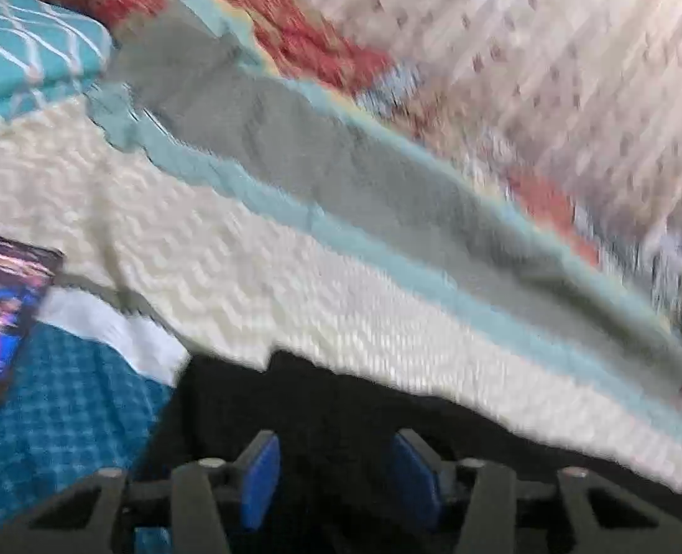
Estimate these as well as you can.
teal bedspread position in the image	x=40, y=424
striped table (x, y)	No striped table in this image
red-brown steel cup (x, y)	Not in the image
